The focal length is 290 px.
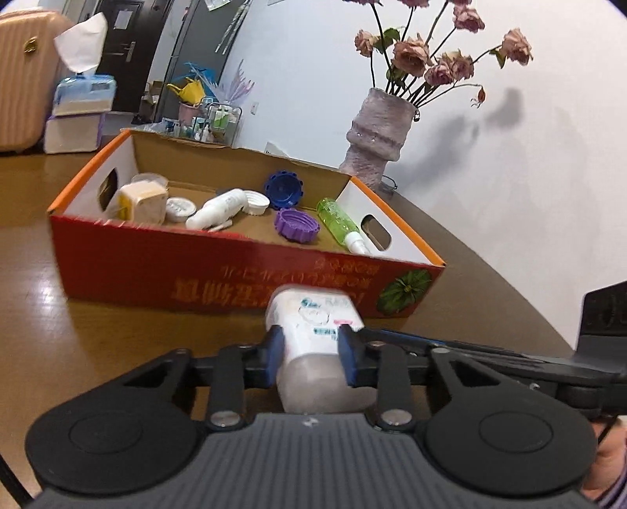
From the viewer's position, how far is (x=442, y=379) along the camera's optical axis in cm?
7.7

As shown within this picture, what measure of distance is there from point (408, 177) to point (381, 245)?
0.546m

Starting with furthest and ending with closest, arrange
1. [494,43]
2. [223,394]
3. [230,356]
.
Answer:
[494,43], [230,356], [223,394]

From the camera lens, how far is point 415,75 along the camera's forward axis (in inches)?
16.09

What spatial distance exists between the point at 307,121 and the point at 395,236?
1.099 metres

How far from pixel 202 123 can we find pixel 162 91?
1.072 meters

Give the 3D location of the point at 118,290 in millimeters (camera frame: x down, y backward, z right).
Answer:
(19, -163, -128)

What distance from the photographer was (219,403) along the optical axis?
0.065 meters

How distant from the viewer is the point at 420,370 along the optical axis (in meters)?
0.092

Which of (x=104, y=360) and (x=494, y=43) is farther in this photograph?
(x=494, y=43)

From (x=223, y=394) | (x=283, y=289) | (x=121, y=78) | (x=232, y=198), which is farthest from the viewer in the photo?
(x=121, y=78)

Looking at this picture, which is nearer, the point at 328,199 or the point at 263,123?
the point at 328,199

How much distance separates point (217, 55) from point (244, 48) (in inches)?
19.11

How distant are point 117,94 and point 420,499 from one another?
4.843 m

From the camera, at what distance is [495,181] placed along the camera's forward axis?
1.924 feet

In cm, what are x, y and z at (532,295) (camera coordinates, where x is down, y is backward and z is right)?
(7.7, -52.0, 49.5)

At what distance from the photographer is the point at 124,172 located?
0.859 ft

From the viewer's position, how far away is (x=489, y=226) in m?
0.609

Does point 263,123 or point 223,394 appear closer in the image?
point 223,394

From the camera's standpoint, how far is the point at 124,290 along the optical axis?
0.164m

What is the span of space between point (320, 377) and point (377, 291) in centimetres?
12.8

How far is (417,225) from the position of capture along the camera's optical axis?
24.45 inches

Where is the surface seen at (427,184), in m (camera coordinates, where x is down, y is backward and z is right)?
(-0.211, -0.747, 0.319)
